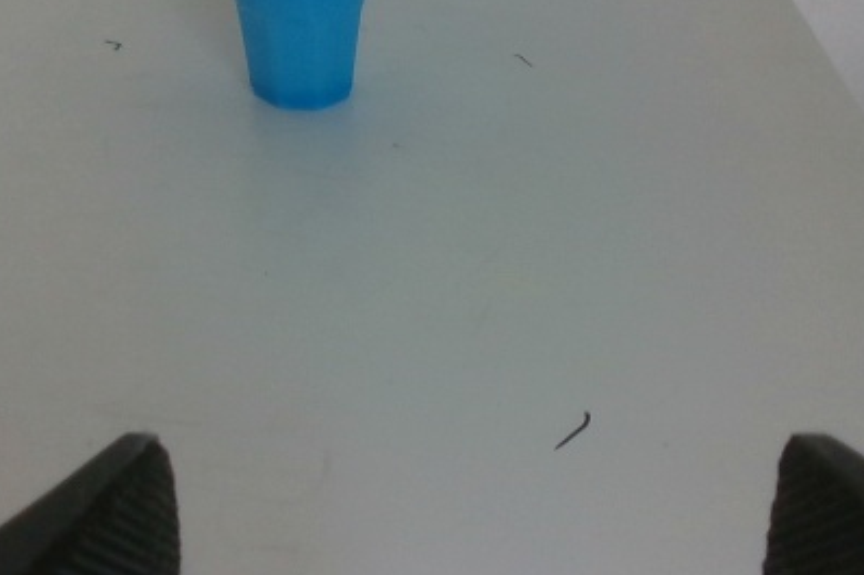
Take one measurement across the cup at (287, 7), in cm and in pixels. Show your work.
True size ≈ 5.6 cm
Edge pixels: (237, 7), (361, 7)
Apparent size = 361 - 237 = 124 px
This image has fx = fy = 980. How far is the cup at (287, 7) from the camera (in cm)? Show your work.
Depth = focal length × true size / apparent size = 980 × 5.6 / 124 = 44.3 cm
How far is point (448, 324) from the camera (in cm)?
35.5
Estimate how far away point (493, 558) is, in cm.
27.5
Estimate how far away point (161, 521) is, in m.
0.108
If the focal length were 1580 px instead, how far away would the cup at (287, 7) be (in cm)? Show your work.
Depth = focal length × true size / apparent size = 1580 × 5.6 / 124 = 71.4 cm
